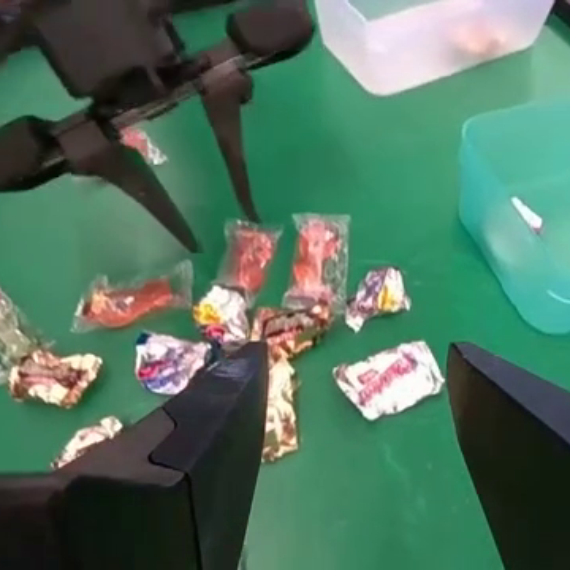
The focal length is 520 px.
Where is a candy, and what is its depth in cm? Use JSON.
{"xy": [385, 382], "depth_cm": 27.2}
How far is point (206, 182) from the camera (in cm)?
37.2
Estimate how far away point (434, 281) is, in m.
0.316
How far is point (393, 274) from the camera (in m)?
0.311
